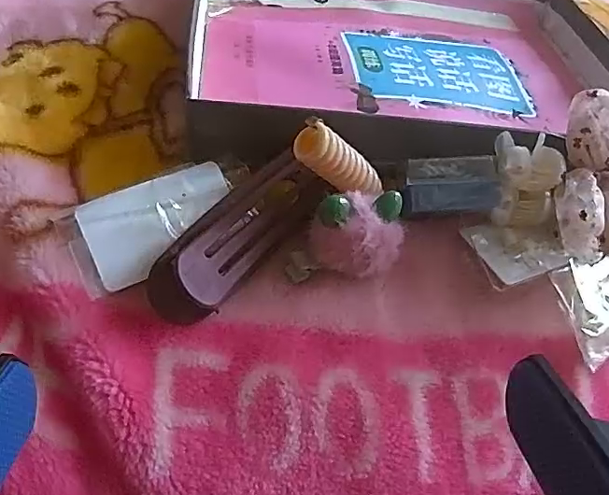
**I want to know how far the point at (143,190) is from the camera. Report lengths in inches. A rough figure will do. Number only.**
10

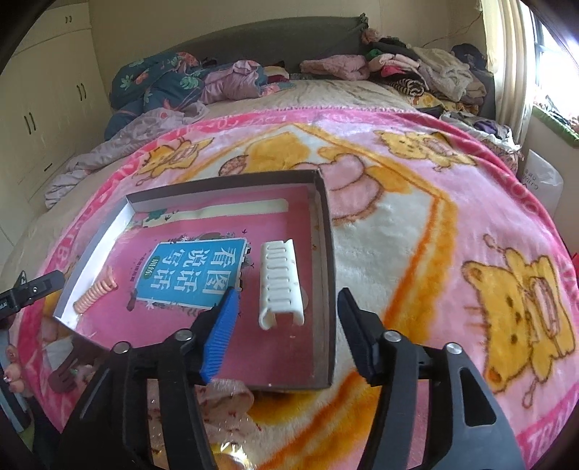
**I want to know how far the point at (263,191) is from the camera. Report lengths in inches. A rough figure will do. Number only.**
11

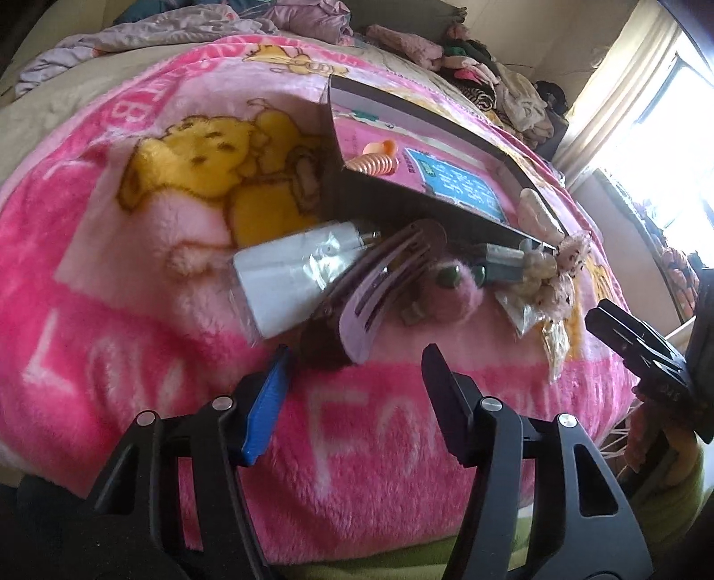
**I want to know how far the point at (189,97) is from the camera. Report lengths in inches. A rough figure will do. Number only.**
8

